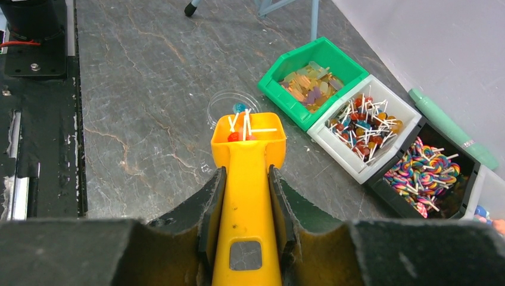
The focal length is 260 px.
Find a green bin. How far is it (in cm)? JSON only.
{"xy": [320, 50], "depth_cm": 52.1}
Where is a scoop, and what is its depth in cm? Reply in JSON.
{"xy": [246, 157], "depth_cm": 15.3}
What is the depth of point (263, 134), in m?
0.211
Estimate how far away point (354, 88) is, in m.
0.446
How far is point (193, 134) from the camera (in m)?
0.395
